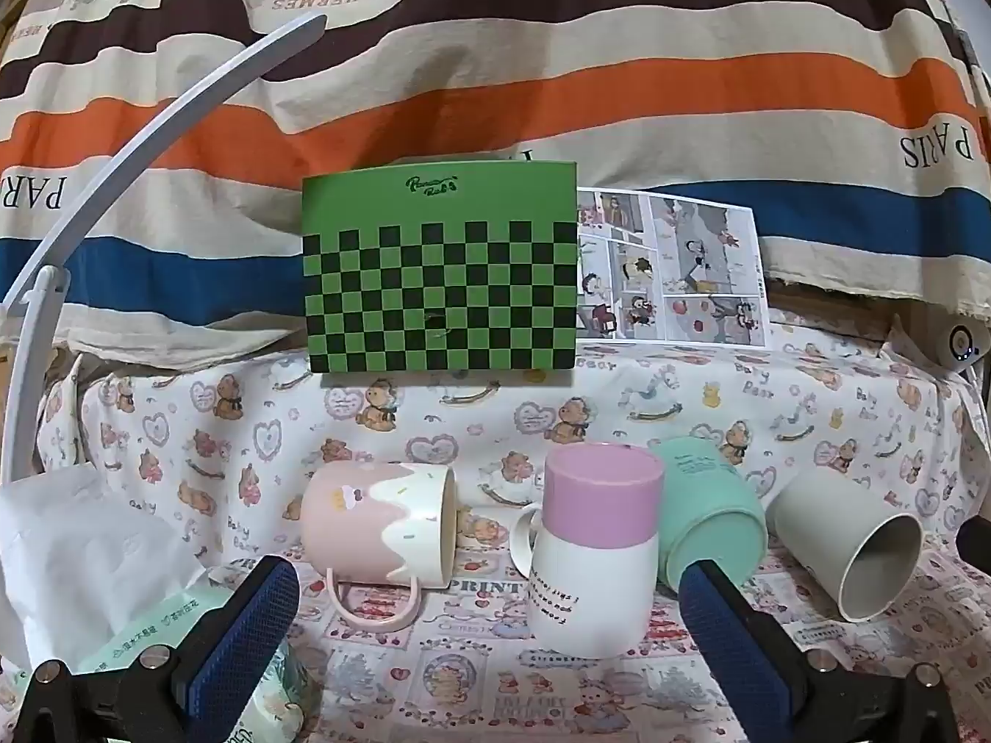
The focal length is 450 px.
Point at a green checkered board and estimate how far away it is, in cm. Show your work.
Location: (473, 295)
Edges: (440, 222), (442, 369)
Size in the image = sqrt((442 - 440)**2 + (369 - 222)**2) = 147 px
Physical size ~ 9.2 cm
Distance = focal length * physical size / size in the image = 450 * 9.2 / 147 = 28.2 cm
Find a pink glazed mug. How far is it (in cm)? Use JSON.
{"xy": [591, 567], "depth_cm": 21.5}
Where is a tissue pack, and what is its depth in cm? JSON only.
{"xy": [285, 697], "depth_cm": 16.2}
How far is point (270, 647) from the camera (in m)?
0.090
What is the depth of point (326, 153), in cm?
30.1
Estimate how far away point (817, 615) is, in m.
0.228
